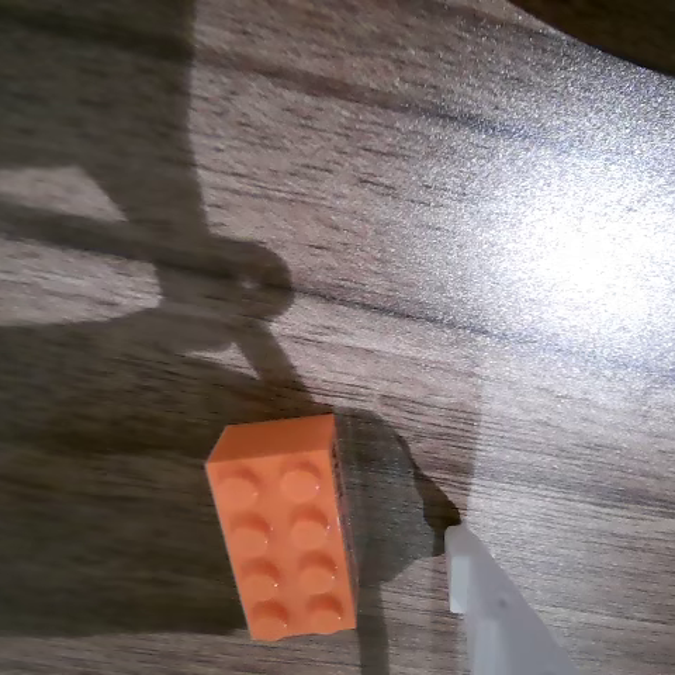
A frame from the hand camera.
[request] More than 30 mm wide: is that true of the orange lego block?
[reply] No.
[request] The orange lego block — how long is it, in millimeters? No need to be exact. Digits only.
[reply] 32
[request] What's the depth to the orange lego block, in millimeters? No need to be exact. Digits only.
[reply] 64
